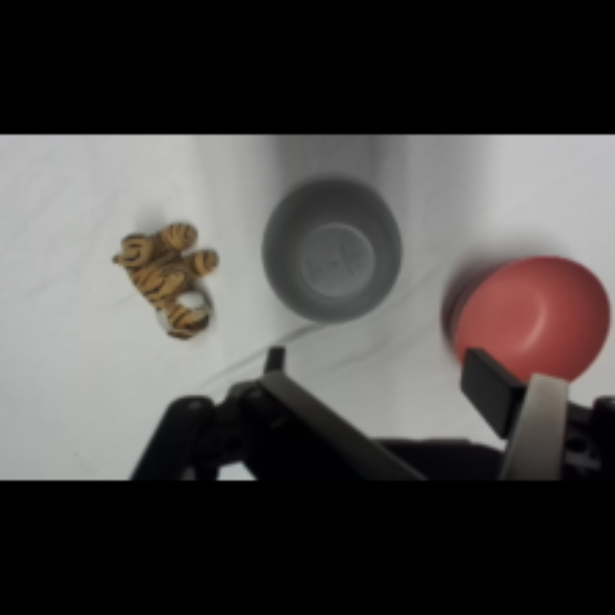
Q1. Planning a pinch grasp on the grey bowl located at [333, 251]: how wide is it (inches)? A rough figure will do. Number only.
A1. 6

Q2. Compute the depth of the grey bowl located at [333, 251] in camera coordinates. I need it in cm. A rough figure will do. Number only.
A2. 36

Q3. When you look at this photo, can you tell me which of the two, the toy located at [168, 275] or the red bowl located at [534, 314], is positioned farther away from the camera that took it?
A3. red bowl

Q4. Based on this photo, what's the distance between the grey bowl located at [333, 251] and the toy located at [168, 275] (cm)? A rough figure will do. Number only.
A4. 18

